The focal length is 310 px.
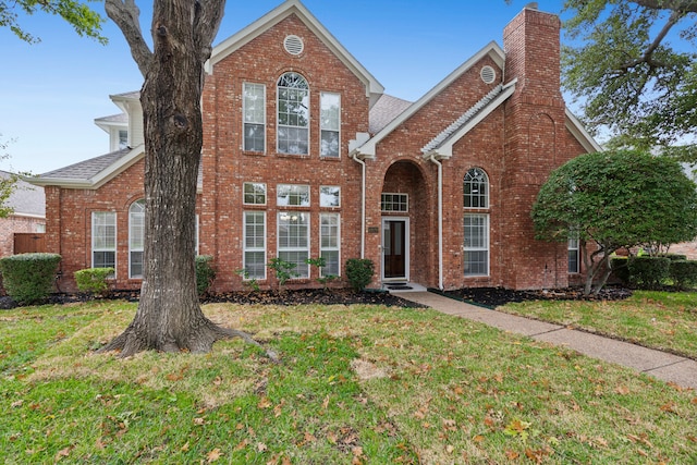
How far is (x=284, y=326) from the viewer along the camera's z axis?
5930 millimetres

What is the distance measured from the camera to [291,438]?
2652mm

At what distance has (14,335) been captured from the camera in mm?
5270

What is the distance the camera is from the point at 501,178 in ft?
34.6

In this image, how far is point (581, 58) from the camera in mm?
12594

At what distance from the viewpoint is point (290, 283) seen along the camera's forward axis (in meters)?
9.83

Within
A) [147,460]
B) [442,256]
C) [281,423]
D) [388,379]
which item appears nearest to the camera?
[147,460]

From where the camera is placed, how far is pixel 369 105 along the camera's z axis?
10.8 metres

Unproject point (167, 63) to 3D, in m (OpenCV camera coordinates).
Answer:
(-2.49, -2.32, 4.29)

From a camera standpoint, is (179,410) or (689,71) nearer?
(179,410)

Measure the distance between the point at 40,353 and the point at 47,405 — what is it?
6.83ft

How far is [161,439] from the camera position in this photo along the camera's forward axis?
260 cm

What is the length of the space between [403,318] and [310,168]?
5625mm

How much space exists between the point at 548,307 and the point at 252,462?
25.2ft

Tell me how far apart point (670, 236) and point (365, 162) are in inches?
320

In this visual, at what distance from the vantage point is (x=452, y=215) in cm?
1002

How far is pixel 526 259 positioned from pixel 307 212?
7.14m

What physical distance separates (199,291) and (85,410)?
5.74 m

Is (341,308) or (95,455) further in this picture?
(341,308)

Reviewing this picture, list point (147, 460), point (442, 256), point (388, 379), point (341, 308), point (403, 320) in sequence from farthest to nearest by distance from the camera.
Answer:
point (442, 256)
point (341, 308)
point (403, 320)
point (388, 379)
point (147, 460)

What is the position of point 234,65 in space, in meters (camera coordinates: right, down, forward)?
(-3.41, -4.99, 9.35)

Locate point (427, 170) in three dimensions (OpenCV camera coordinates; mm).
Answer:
(2594, -2039, 10266)

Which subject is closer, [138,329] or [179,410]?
[179,410]
